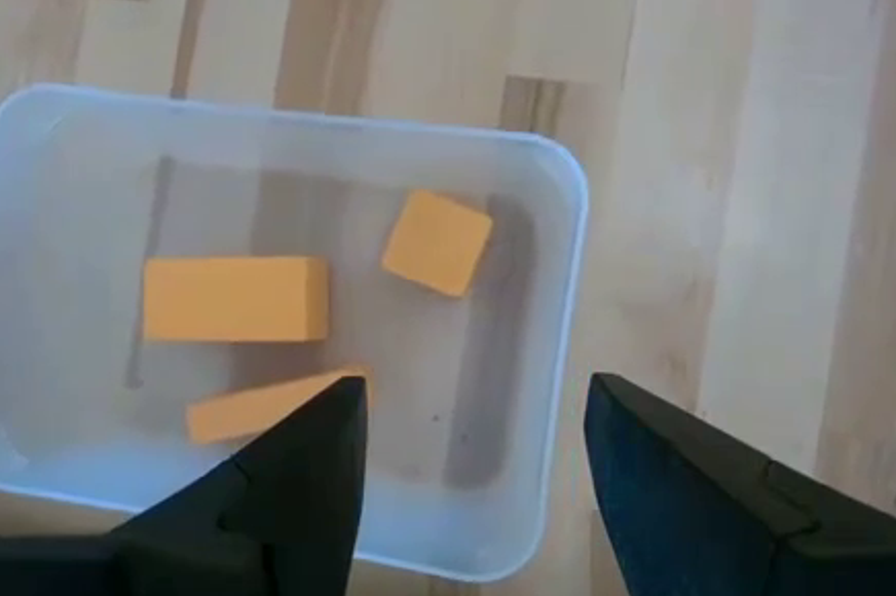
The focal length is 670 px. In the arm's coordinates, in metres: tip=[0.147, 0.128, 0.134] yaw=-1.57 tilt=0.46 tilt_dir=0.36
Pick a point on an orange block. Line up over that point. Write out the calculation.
Orange block: at (227, 418)
Where the gripper would land: (508, 368)
Offset right in the image ≈ -0.096 m
Offset up in the image ≈ -0.017 m
Image right, in the arm's axes = (cos(yaw), sin(yaw)) = (cos(-1.57), sin(-1.57)) = (0.001, -1.000)
Image up, in the arm's axes = (-sin(yaw), cos(yaw)) = (1.000, 0.001)
Move = offset right · image right + offset up · image up = -0.096 · (0.001, -1.000) + (-0.017) · (1.000, 0.001) = (-0.017, 0.096) m
New position = tip + move = (0.147, 0.128) + (-0.017, 0.096) = (0.130, 0.224) m
Length of the move = √((-0.017)² + 0.096²) = 0.097 m
Already lined up (within 0.02 m)? 0.097 ≥ 0.02, so no
